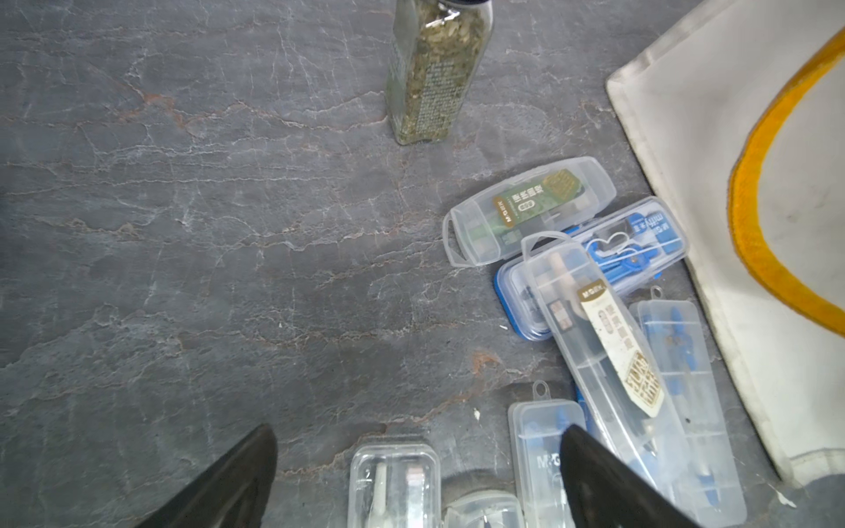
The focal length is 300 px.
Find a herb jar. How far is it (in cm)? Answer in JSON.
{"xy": [441, 31], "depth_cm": 14.0}
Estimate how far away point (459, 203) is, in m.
0.197
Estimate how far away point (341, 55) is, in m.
0.223
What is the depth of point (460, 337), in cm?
18.7
